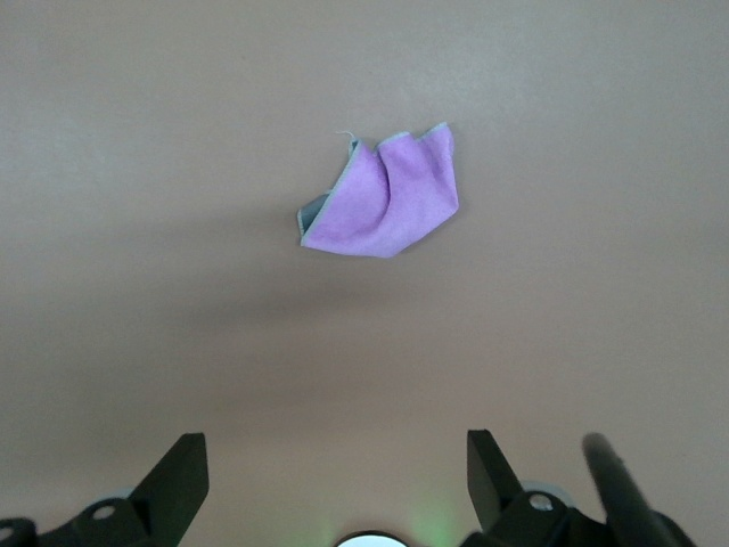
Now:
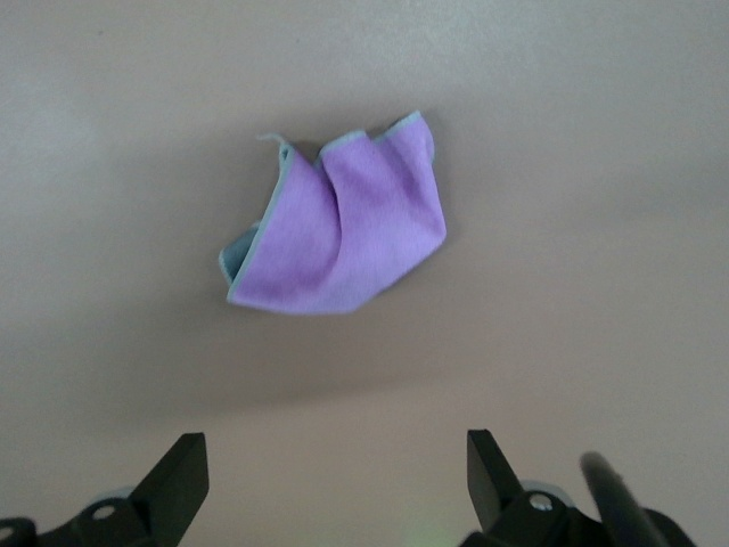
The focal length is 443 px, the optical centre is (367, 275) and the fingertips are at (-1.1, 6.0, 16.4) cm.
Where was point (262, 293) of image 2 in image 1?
[327, 238]
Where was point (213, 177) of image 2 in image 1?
[302, 157]
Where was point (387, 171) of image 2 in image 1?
[423, 159]
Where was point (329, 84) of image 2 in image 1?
[388, 102]
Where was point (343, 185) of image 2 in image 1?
[393, 165]
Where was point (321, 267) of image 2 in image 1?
[371, 222]
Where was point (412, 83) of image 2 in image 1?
[442, 105]
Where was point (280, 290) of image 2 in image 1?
[341, 236]
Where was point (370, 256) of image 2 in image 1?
[408, 213]
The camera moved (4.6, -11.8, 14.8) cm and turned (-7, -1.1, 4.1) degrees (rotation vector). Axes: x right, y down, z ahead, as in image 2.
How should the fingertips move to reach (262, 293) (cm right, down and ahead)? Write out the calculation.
Same point in image 1: (327, 238)
Lens distortion: small
Without the rotation = (327, 238) rotated by (7, 1.1, -4.1) degrees = (330, 186)
Shift in y = 186 - 293 = -107 px
Pixels from centre = 186 - 275 = -89 px
Depth = (focal length * move down - pixels from centre * move ahead) / shift = (443 * (-11.8) - (-89) * 14.8) / (-107) = (-5227.4 - (-1317.2)) / (-107) = -3910.2 / (-107) = 36.5 cm
Right of the camera = (x - centre x) * depth / focal length = (262 - 367) * 36.5 / 443 = -8.7 cm
Down from the camera = (y - centre y) * depth / focal length = (293 - 275) * 36.5 / 443 = 1.5 cm
Offset = (right, down, depth) - fingertips = (-8.7, 1.5, 36.5) - (-1.1, 6.0, 16.4) = (-7.6, -4.5, 20.1) cm
Is that point where the fingertips would close? no
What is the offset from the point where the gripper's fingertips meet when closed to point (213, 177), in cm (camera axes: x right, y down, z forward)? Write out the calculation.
Same point in image 1: (302, 157)
Lens distortion: small
Without the rotation = (302, 157) rotated by (7, 1.1, -4.1) degrees = (298, 102)
Shift in x = 298 - 213 = 85 px
Pixels from centre = 298 - 367 = -69 px
Depth = (focal length * move right - pixels from centre * move ahead) / shift = (443 * 4.6 - (-69) * 14.8) / 85 = (2037.8 - (-1021.2)) / 85 = 3059 / 85 = 36.0 cm
Right of the camera = (x - centre x) * depth / focal length = (213 - 367) * 36.0 / 443 = -12.5 cm
Down from the camera = (y - centre y) * depth / focal length = (177 - 275) * 36.0 / 443 = -8.0 cm
Offset = (right, down, depth) - fingertips = (-12.5, -8.0, 36.0) - (-1.1, 6.0, 16.4) = (-11.4, -14.0, 19.6) cm
Is that point where the fingertips would close? no
